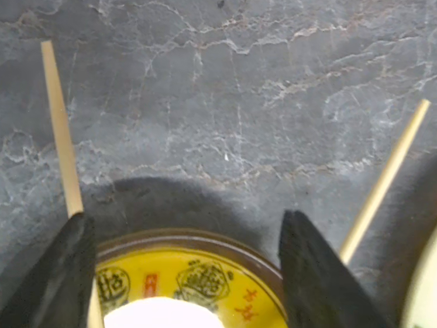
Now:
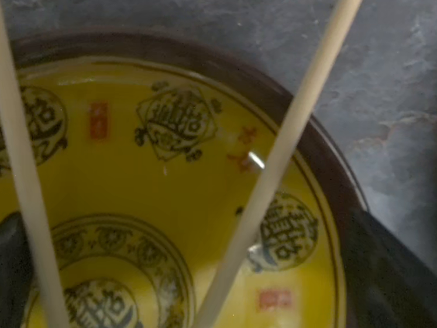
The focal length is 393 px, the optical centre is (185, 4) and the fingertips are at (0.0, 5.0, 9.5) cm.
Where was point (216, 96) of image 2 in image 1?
[230, 269]
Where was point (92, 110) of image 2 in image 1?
[146, 279]
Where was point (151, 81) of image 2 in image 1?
[187, 259]
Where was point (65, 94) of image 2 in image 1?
[130, 269]
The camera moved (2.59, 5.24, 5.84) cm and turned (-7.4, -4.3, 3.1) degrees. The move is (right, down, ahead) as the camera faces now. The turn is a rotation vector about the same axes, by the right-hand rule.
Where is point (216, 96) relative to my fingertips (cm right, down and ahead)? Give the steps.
Match in image 1: (230, 269)
Lens distortion: small, but non-square pixels can throw off triangulation
Depth ≈ 10.4 cm
Right of the camera = (x - centre x) × depth / focal length = (216 - 185) × 10.4 / 393 = 0.8 cm
Down from the camera = (y - centre y) × depth / focal length = (96 - 4) × 10.4 / 393 = 2.4 cm
Offset = (right, down, depth) - fingertips = (0.8, 2.4, 10.4) - (0.0, 5.0, 9.5) = (0.8, -2.6, 0.9) cm
Is that point where the fingertips would close? no
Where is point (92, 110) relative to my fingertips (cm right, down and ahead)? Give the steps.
Match in image 1: (146, 279)
Lens distortion: small, but non-square pixels can throw off triangulation
Depth ≈ 10.3 cm
Right of the camera ≈ -2.4 cm
Down from the camera ≈ 2.6 cm
Offset = (right, down, depth) - fingertips = (-2.4, 2.6, 10.3) - (0.0, 5.0, 9.5) = (-2.4, -2.4, 0.8) cm
Is that point where the fingertips would close? no
